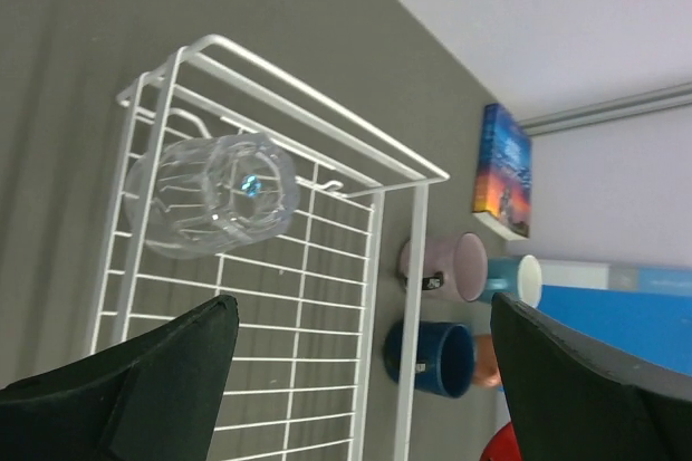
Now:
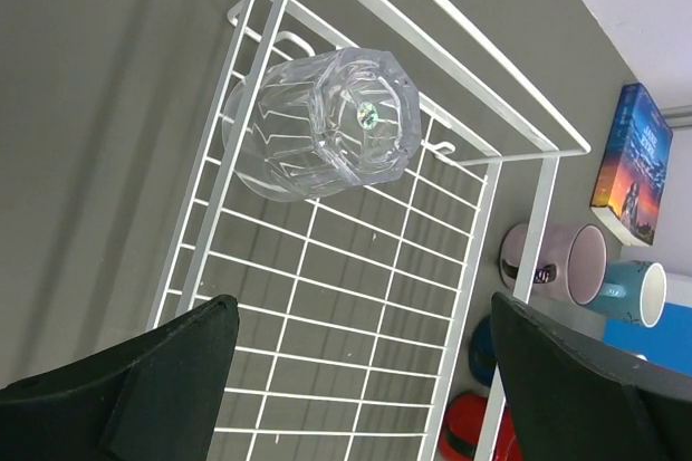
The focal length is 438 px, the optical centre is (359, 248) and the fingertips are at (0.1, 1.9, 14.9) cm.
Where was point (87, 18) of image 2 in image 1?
out of view
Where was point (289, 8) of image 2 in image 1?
[175, 92]
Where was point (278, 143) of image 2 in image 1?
[178, 212]
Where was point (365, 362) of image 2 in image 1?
[287, 385]
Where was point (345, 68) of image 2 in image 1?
[228, 150]
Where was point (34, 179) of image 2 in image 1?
out of view
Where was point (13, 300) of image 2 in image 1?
out of view
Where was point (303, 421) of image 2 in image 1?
[238, 449]
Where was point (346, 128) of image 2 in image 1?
[234, 199]
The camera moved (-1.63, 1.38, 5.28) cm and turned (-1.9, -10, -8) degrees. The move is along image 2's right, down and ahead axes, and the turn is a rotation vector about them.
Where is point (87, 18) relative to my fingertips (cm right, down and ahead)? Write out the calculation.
Match in image 1: out of view, so can't triangulate
Estimated depth ≈ 24.7 cm
Right of the camera ≈ -15.6 cm
Down from the camera ≈ -13.2 cm
From the fingertips = (right, down, depth) - fingertips = (-15.6, -13.2, 24.7) - (0.1, 1.9, 14.9) = (-15.7, -15.1, 9.8) cm
Would the fingertips close on that exact spot? no
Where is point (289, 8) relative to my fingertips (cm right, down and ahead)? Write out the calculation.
Match in image 1: (175, 92)
Lens distortion: small
Without the rotation = (175, 92) rotated by (1.9, 10, 8) degrees = (281, 66)
Parallax in y = 66 - 8 = 58 px
Pixels from centre = 66 - 248 = -182 px
Depth = (focal length · move down - pixels from centre · move ahead) / parallax = (438 · 1.38 - (-182) · 5.28) / 58 = (604.44 - (-960.96)) / 58 = 1565.4 / 58 = 27.0 cm
Right of the camera ≈ -4.3 cm
Down from the camera ≈ -15.0 cm
From the fingertips = (right, down, depth) - fingertips = (-4.3, -15.0, 27.0) - (0.1, 1.9, 14.9) = (-4.4, -16.9, 12.1) cm
Would the fingertips close on that exact spot? no
